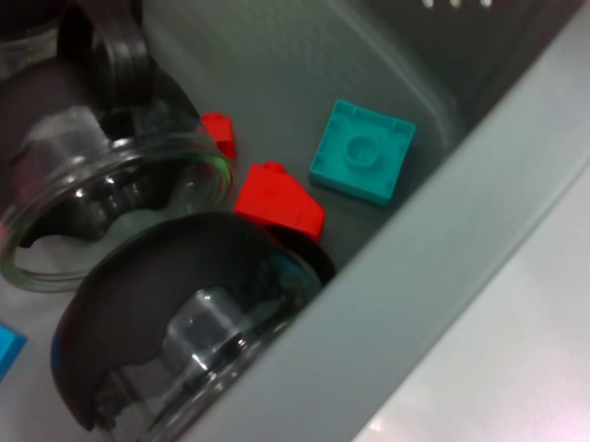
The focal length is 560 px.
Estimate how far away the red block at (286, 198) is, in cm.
20.5
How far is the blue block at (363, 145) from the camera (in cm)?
21.7
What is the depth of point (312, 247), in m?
0.198
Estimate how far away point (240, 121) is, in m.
0.228
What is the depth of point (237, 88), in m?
0.232
